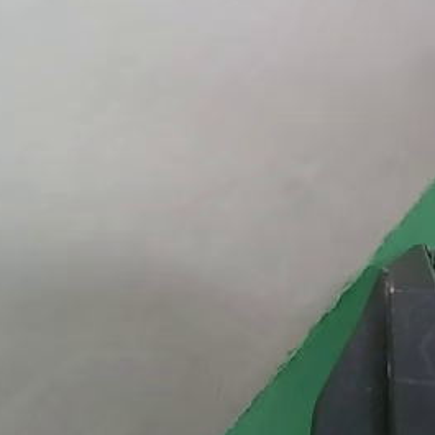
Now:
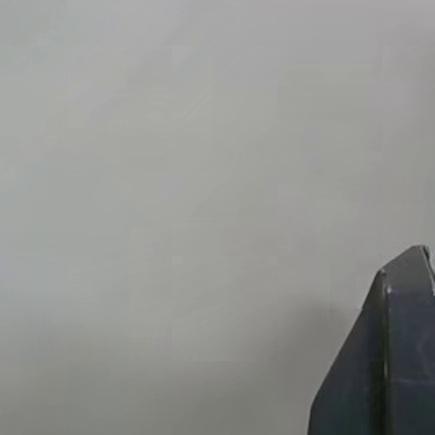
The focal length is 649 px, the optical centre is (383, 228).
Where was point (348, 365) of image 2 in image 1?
on the gripper
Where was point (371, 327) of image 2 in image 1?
on the gripper
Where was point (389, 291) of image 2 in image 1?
on the gripper
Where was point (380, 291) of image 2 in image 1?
on the gripper
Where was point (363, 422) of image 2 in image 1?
on the gripper
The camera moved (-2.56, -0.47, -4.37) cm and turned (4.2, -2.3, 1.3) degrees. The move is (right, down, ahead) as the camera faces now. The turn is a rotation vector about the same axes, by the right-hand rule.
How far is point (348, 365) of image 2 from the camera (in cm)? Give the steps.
Match in image 1: it moves with the camera, so can't triangulate
Estimated depth ≈ 7.0 cm
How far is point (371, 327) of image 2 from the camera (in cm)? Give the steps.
Match in image 1: it moves with the camera, so can't triangulate
Estimated depth ≈ 7.3 cm
